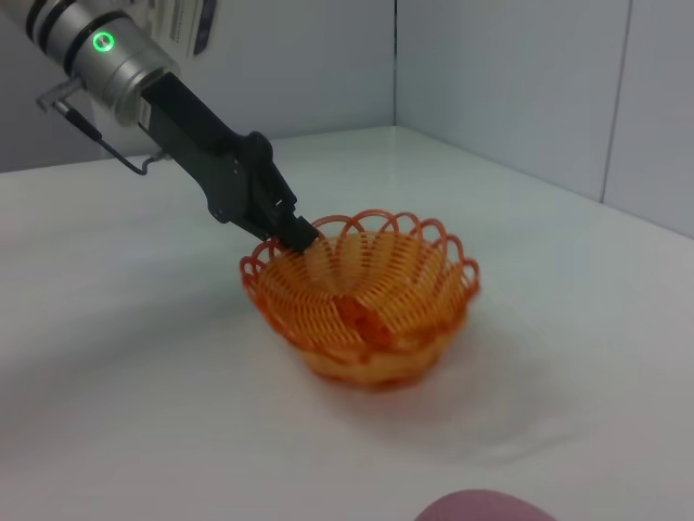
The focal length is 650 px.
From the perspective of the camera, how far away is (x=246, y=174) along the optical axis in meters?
0.395

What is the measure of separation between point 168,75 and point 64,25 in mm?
61

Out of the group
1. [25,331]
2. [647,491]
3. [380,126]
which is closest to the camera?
[647,491]

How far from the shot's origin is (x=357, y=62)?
89.6cm

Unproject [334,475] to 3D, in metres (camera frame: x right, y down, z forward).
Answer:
(-0.009, 0.096, 0.297)

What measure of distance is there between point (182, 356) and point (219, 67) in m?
0.534

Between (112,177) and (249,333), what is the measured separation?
0.397 meters

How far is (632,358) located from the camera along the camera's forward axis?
1.248 feet

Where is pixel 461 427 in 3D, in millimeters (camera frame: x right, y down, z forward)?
(53, 82, 326)

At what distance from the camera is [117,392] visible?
14.10 inches

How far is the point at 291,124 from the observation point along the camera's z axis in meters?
0.889

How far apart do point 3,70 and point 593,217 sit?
0.658m

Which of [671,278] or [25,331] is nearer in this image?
[25,331]

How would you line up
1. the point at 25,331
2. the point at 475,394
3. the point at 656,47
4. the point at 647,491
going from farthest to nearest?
the point at 656,47 → the point at 25,331 → the point at 475,394 → the point at 647,491

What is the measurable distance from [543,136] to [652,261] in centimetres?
21.5

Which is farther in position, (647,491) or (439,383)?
(439,383)

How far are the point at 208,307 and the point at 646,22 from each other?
0.411m

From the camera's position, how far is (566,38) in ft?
2.020

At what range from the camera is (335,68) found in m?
0.888

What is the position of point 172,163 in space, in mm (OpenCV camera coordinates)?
(-212, -116, 773)

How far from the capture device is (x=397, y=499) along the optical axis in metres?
0.283

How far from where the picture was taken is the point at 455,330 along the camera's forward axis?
36.8 cm

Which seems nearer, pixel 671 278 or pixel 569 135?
pixel 671 278
